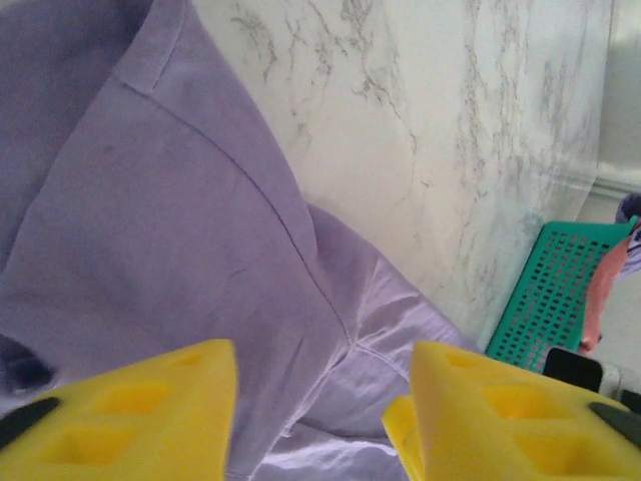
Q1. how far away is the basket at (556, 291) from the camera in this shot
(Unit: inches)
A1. 21.8 inches

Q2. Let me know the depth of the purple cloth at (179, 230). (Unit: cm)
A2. 13.3 centimeters

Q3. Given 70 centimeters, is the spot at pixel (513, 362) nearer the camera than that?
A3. yep

